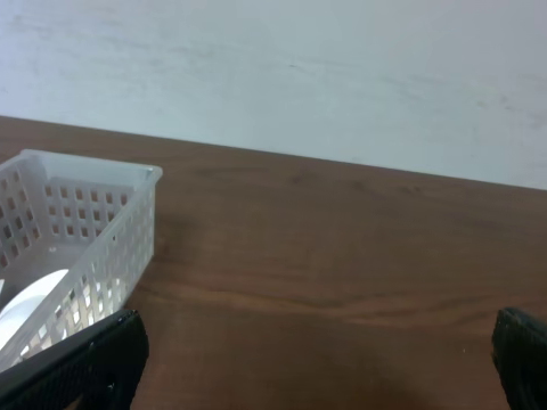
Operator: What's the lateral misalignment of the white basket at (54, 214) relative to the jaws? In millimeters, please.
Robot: It's 242 mm to the left.
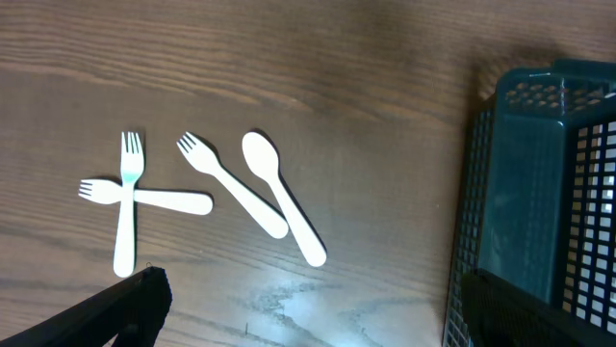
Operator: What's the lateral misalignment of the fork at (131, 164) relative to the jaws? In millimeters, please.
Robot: It's 203 mm to the left.
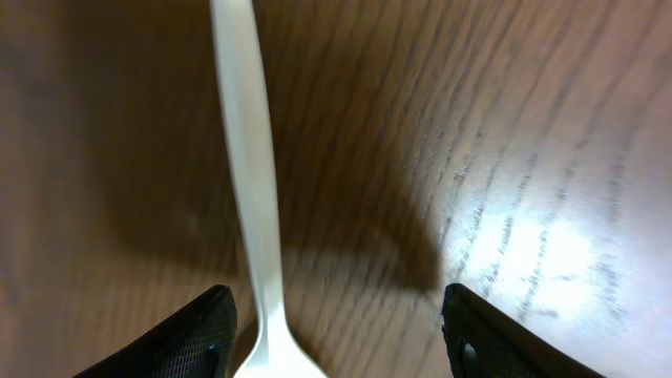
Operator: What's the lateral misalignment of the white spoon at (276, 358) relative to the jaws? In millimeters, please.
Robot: It's 18 mm to the left.
